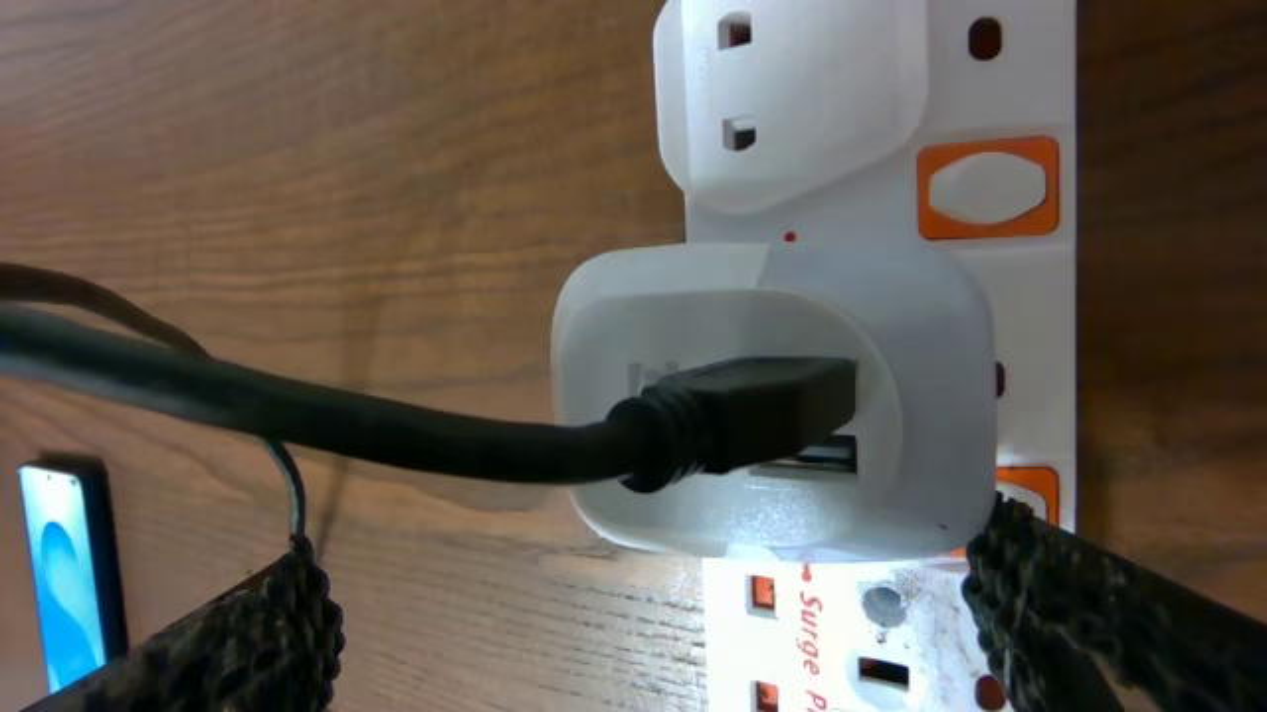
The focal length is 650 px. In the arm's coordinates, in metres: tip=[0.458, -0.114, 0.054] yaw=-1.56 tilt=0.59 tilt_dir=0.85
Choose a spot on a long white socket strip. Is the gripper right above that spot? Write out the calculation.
Long white socket strip: at (794, 645)
Where the gripper would land: (652, 568)
Error right in the picture ≈ 0.017 m
Error up in the picture ≈ -0.022 m
Picture right, in the arm's axes = (cos(yaw), sin(yaw)) = (cos(-1.56), sin(-1.56)) = (0.011, -1.000)
Picture up, in the arm's axes = (-sin(yaw), cos(yaw)) = (1.000, 0.011)
Move = error right * picture right + error up * picture up = 0.017 * (0.011, -1.000) + (-0.022) * (1.000, 0.011) = (-0.022, -0.017) m
Target = tip + move = (0.458, -0.114) + (-0.022, -0.017) = (0.436, -0.131) m
Distance to move = sqrt((-0.022)^2 + (-0.017)^2) = 0.028 m
Lined up (within 0.02 m)? 0.028 >= 0.02, so no
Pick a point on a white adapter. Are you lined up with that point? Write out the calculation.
White adapter: at (676, 307)
Where the gripper would land: (652, 568)
Error right in the picture ≈ 0.005 m
Error up in the picture ≈ 0.042 m
Picture right, in the arm's axes = (cos(yaw), sin(yaw)) = (cos(-1.56), sin(-1.56)) = (0.011, -1.000)
Picture up, in the arm's axes = (-sin(yaw), cos(yaw)) = (1.000, 0.011)
Move = error right * picture right + error up * picture up = 0.005 * (0.011, -1.000) + 0.042 * (1.000, 0.011) = (0.042, -0.005) m
Target = tip + move = (0.458, -0.114) + (0.042, -0.005) = (0.500, -0.119) m
Distance to move = sqrt(0.042^2 + (-0.005)^2) = 0.042 m
Lined up (within 0.02 m)? 0.042 >= 0.02, so no
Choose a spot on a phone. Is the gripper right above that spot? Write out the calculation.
Phone: at (64, 477)
Where the gripper would land: (652, 568)
Error right in the picture ≈ -0.334 m
Error up in the picture ≈ -0.035 m, ignoring height (the point only appears above the landing spot because of the viewpoint)
Picture right, in the arm's axes = (cos(yaw), sin(yaw)) = (cos(-1.56), sin(-1.56)) = (0.011, -1.000)
Picture up, in the arm's axes = (-sin(yaw), cos(yaw)) = (1.000, 0.011)
Move = error right * picture right + error up * picture up = -0.334 * (0.011, -1.000) + (-0.035) * (1.000, 0.011) = (-0.039, 0.334) m
Target = tip + move = (0.458, -0.114) + (-0.039, 0.334) = (0.419, 0.220) m
Distance to move = sqrt((-0.039)^2 + 0.334^2) = 0.336 m
Lined up (within 0.02 m)? 0.336 >= 0.02, so no
